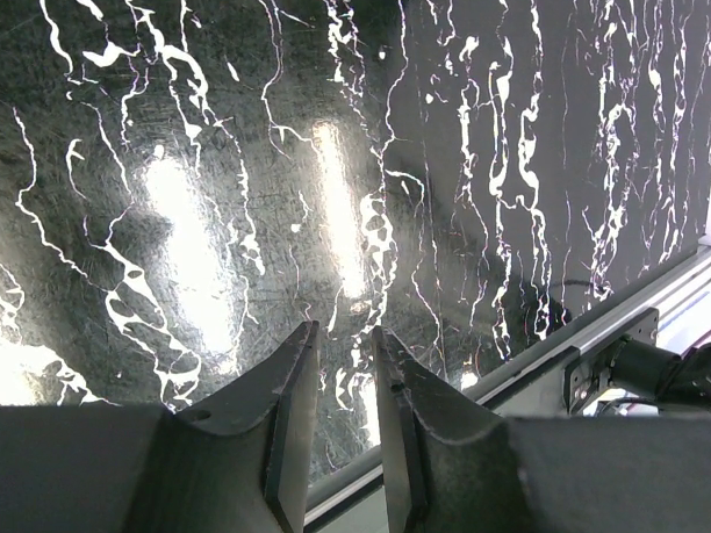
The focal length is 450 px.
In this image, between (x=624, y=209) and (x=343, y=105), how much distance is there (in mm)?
387

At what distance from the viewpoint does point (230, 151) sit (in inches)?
10.04

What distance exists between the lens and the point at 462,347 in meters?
0.405

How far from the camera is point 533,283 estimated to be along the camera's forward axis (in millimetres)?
444

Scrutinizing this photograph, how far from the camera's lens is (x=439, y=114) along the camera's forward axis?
33.3cm

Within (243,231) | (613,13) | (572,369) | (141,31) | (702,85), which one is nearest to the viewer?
(141,31)

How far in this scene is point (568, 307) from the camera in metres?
0.490

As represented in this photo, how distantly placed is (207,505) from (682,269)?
78.3 cm

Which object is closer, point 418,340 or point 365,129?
point 365,129

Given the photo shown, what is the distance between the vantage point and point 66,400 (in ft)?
0.766

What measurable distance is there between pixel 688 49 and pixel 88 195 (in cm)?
62.4

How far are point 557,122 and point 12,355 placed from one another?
0.437 meters

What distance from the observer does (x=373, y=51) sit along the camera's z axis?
0.292 m

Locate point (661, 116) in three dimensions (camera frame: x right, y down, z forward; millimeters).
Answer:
(347, -170, 514)

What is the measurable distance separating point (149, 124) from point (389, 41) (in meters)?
0.163

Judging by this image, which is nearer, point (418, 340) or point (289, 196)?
point (289, 196)

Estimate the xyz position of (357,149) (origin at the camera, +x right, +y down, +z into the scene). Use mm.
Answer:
(1, -77, 301)

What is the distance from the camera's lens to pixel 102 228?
8.94 inches

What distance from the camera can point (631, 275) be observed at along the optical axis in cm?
55.7

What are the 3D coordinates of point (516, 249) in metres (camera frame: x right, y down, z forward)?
(0.148, -0.016, 0.417)

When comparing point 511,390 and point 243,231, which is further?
point 511,390

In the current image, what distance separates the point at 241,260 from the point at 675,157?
557 mm

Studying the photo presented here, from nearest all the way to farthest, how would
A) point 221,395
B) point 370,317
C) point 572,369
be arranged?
point 221,395
point 370,317
point 572,369
